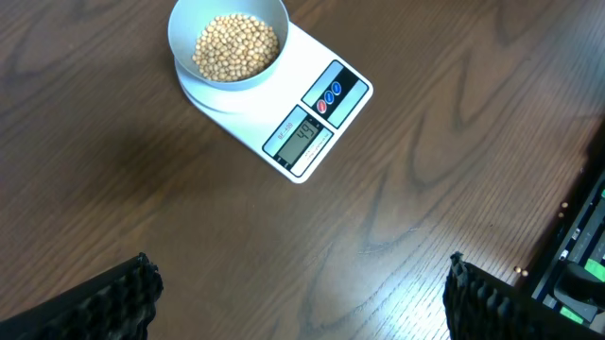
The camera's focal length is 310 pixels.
is the gripper right of the bowl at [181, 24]
(Y/N)
Y
is the gripper right of the white scale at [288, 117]
(Y/N)
Y
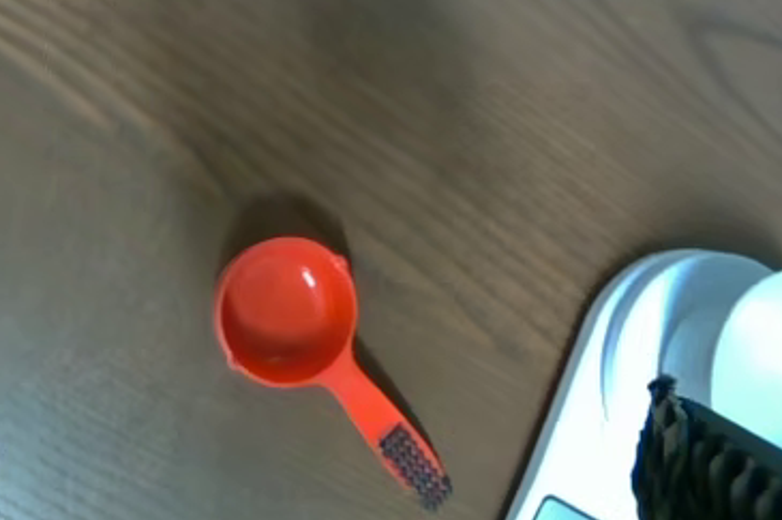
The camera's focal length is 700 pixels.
is the gripper right of the scoop at [286, 285]
(Y/N)
Y
